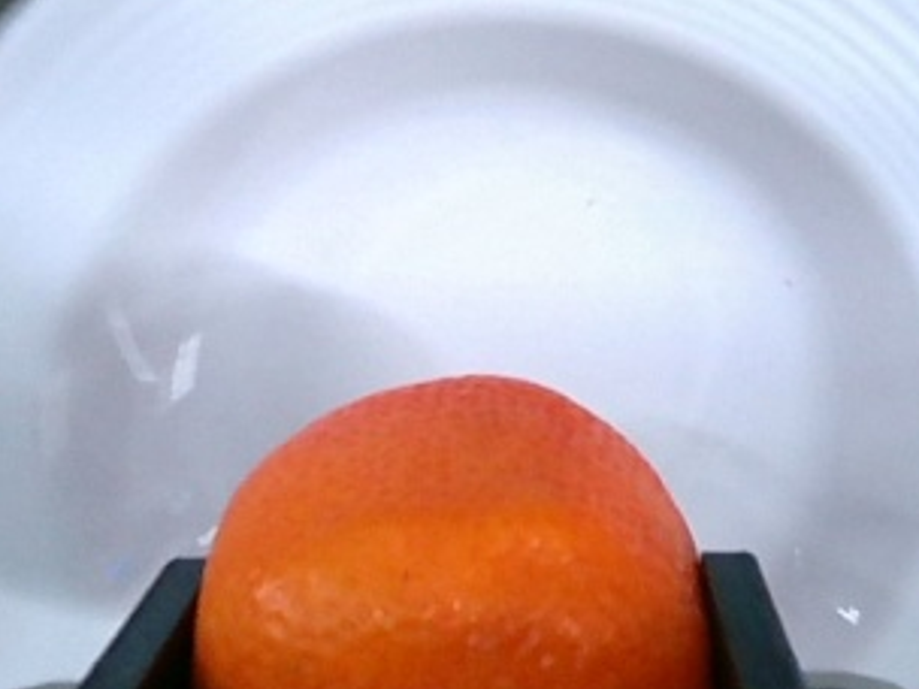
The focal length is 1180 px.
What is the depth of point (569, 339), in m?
0.22
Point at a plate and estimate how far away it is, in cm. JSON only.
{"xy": [572, 104], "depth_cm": 20.8}
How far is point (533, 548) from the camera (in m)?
0.13
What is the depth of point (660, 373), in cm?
22.3
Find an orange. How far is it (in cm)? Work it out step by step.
Position in the image: (451, 639)
Edge pixels: (198, 651), (708, 651)
Apparent size = 708 − 198 = 510 px
Actual size ≈ 5.8 cm
Depth = focal length × actual size ÷ apparent size = 1180 × 5.8 ÷ 510 = 13.4 cm
